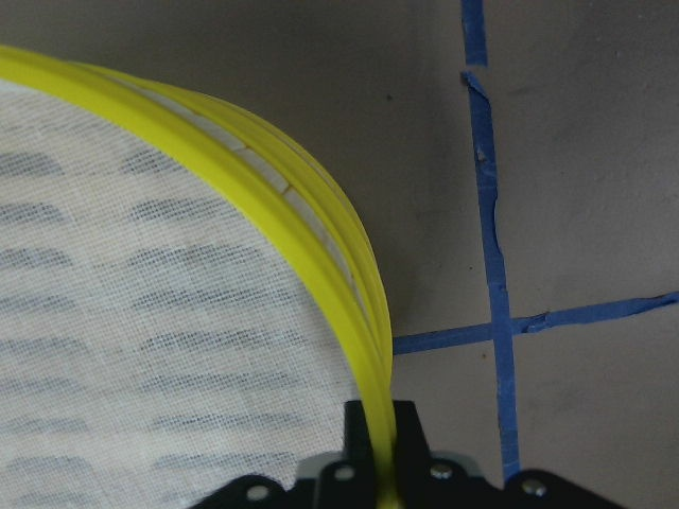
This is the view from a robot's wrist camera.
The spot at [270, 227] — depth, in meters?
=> Roughly 0.120 m.
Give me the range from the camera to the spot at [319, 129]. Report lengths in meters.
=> Estimated at 0.237 m.
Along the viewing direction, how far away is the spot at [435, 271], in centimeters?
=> 25.6 cm, roughly.
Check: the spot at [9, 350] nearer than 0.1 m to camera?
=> No
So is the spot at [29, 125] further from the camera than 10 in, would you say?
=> No
